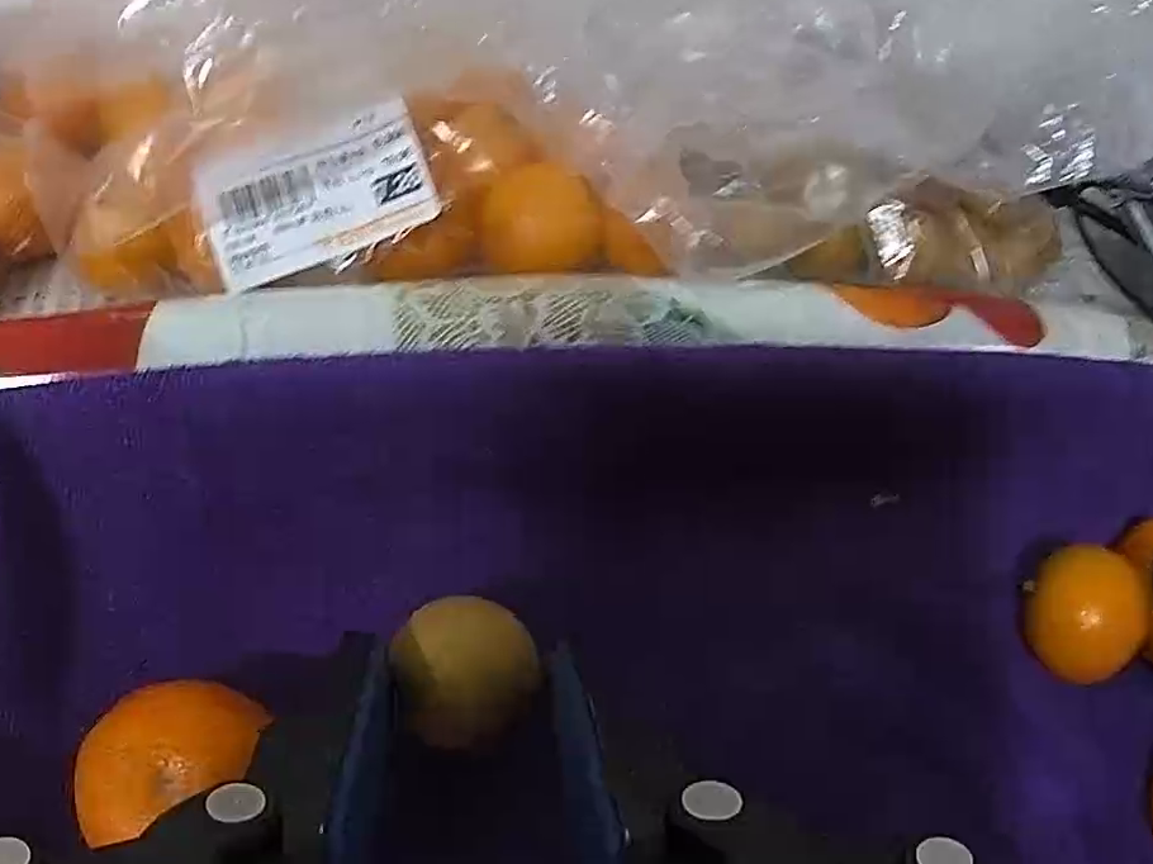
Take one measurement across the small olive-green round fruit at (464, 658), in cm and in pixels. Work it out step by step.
Physical size ≈ 2.5 cm
Opposite edges: (447, 598), (489, 741)
Size in pixels = √((489 - 447)² + (741 - 598)²) = 149 px
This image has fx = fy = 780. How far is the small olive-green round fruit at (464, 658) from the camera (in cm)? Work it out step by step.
Depth = focal length · physical size / size in pixels = 780 · 2.5 / 149 = 13.1 cm
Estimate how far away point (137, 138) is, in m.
0.172
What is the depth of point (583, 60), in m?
0.185
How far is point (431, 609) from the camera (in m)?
0.126
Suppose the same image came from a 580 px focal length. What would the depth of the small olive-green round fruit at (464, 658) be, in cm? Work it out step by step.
Depth = focal length · physical size / size in pixels = 580 · 2.5 / 149 = 9.7 cm
